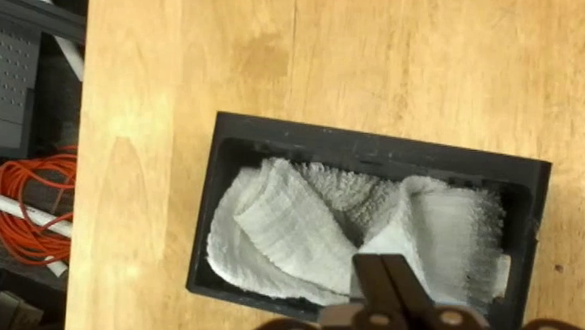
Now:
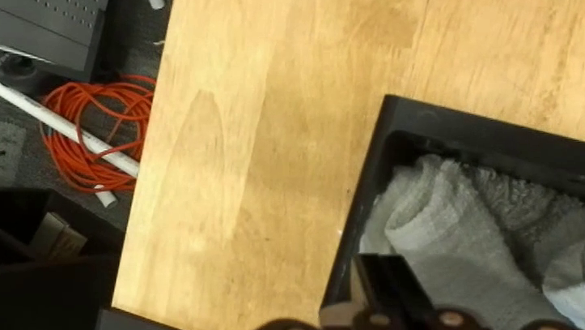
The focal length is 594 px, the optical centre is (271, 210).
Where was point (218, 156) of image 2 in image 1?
[141, 191]
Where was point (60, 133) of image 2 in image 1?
[4, 212]
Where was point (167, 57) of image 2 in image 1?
[86, 114]
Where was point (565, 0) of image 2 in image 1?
[399, 22]
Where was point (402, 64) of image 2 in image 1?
[282, 90]
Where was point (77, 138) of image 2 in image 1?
[21, 214]
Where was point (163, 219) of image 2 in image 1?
[100, 253]
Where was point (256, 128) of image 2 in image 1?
[170, 161]
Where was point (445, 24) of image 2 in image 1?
[310, 53]
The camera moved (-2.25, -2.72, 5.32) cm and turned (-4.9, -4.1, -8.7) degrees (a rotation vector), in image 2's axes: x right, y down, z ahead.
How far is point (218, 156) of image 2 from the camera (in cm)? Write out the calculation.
Same point in image 1: (141, 191)
Lens distortion: small
Without the rotation = (141, 191) rotated by (4.9, 4.1, 8.7) degrees = (192, 124)
Parallax in y = 124 - 156 = -32 px
Pixels from centre = 124 - 210 = -86 px
Depth = (focal length × move down - pixels from centre × move ahead) / parallax = (594 × (-2.72) - (-86) × 5.32) / (-32) = (-1615.68 - (-457.52)) / (-32) = -1158.16 / (-32) = 36.2 cm
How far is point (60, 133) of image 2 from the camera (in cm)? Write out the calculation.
Same point in image 1: (4, 212)
Lens distortion: small
Without the rotation = (4, 212) rotated by (4.9, 4.1, 8.7) degrees = (58, 126)
Parallax in y = 126 - 133 = -7 px, too small to triangulate
Depth by eye ≈ 137.7 cm
